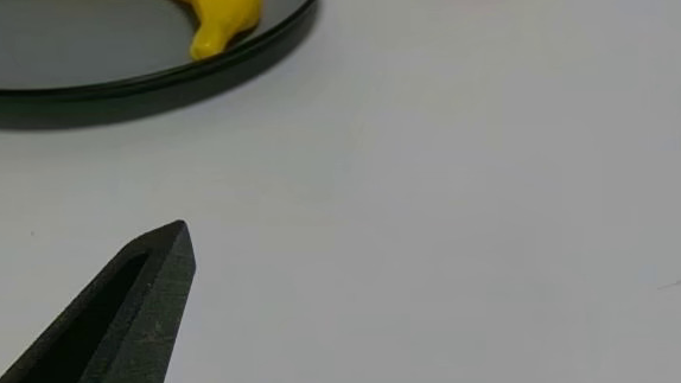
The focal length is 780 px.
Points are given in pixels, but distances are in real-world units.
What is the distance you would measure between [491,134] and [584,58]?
0.089 m

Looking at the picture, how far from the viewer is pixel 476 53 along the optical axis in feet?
1.293

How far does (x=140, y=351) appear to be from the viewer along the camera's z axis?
108 millimetres

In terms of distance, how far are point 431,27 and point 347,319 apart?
221 millimetres

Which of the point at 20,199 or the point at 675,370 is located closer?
the point at 675,370

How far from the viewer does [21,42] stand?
39.8 cm

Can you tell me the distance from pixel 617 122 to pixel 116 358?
0.288 m

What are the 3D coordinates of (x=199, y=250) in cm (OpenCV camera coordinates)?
(-4.9, 2.2, 27.8)

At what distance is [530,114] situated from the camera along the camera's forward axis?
346 mm

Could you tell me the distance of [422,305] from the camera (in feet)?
0.819

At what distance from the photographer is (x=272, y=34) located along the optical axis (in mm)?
374

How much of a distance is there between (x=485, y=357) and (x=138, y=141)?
0.183 meters

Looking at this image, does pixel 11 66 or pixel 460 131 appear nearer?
pixel 460 131

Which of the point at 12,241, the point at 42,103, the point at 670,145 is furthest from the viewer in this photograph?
the point at 42,103

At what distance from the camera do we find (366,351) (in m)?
0.234

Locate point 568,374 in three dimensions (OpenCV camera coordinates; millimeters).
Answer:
(69, 55, 222)

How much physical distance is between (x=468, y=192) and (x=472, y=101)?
71mm

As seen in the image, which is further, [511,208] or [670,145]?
[670,145]

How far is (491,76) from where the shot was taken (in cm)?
37.6

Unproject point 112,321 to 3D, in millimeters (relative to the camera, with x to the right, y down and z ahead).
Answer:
(-30, 18, 105)

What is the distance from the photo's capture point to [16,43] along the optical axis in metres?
0.398

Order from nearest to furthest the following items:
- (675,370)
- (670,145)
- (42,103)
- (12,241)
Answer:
(675,370) → (12,241) → (670,145) → (42,103)

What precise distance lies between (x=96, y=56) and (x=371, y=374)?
0.231 metres
